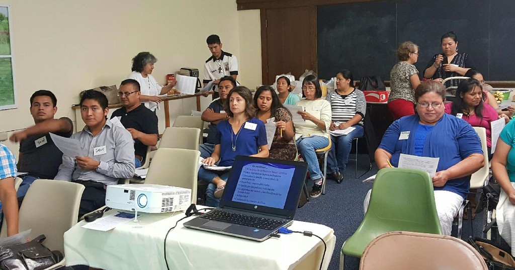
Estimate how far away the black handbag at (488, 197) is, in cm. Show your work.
Edges: (497, 184), (477, 212)
True size ~ 20.4 cm
Size in the image = sqrt((497 - 477)**2 + (212 - 184)**2) = 34 px
Focal length ~ 480 px
Depth = focal length * true size / size in the image = 480 * 20.4 / 34 = 288.0 cm
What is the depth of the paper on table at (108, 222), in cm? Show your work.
Edges: (82, 226), (133, 217)
True size ~ 23.2 cm
Size in the image = sqrt((133 - 82)**2 + (226 - 217)**2) = 52 px
Depth = focal length * true size / size in the image = 480 * 23.2 / 52 = 214.2 cm
